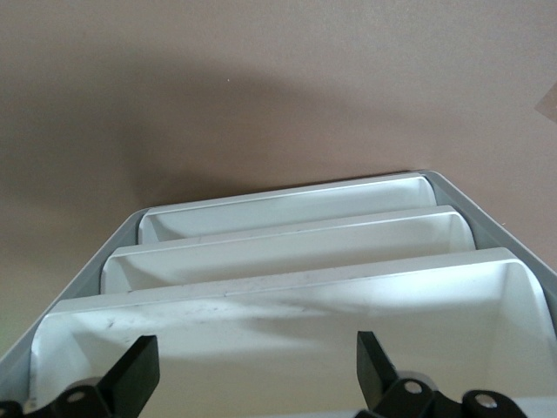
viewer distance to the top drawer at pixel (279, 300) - 7 inches.
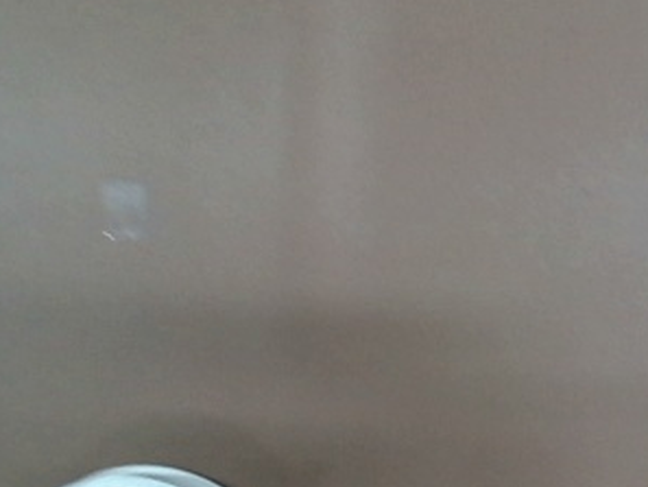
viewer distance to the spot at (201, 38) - 19 inches.
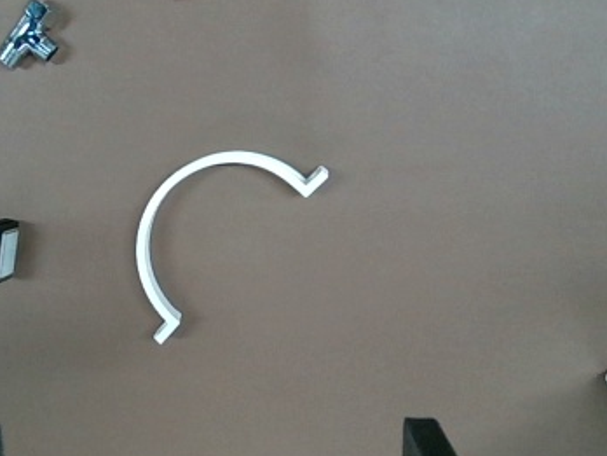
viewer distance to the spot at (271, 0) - 21 inches.
